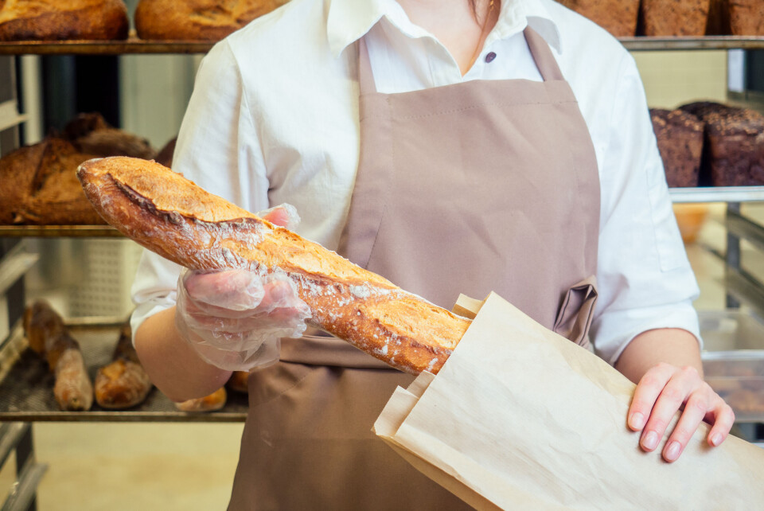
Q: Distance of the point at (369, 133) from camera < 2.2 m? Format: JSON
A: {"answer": true}
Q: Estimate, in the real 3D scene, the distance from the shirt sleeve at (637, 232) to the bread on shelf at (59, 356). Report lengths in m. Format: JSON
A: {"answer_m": 1.050}
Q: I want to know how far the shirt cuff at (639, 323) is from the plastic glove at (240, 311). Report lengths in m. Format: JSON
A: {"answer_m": 0.446}
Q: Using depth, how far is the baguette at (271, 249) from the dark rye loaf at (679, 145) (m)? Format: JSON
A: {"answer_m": 0.927}
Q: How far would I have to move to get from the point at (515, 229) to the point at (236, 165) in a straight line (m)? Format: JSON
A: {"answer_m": 0.281}
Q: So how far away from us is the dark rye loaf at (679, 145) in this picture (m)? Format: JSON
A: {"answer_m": 1.645}
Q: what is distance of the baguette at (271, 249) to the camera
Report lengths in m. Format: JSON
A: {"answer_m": 0.911}
